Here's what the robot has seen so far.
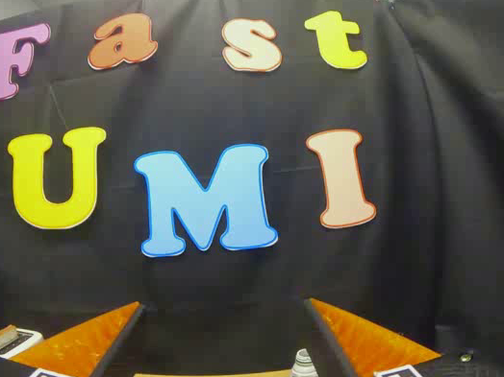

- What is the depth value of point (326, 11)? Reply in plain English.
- The camera is 80.7 centimetres from point (326, 11).
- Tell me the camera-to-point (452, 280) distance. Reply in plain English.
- 68.7 centimetres, roughly.
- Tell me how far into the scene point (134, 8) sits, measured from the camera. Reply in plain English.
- It's roughly 69.9 centimetres from the lens.
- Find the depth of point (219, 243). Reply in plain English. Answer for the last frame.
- 70.0 centimetres.
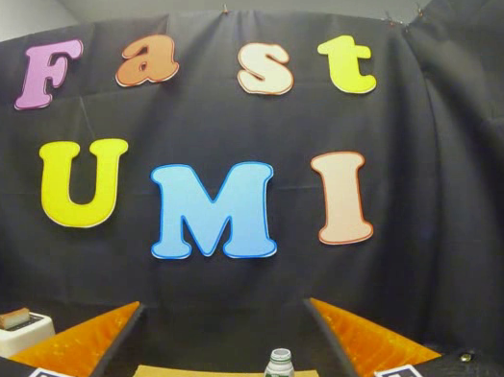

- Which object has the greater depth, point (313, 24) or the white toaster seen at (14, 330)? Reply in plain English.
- Probably point (313, 24).
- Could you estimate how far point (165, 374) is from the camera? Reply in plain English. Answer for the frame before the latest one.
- 66.1 centimetres from the camera.
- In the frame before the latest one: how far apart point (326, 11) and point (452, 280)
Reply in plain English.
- Roughly 96.5 centimetres in a straight line.
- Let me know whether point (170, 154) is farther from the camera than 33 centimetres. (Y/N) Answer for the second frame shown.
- Y
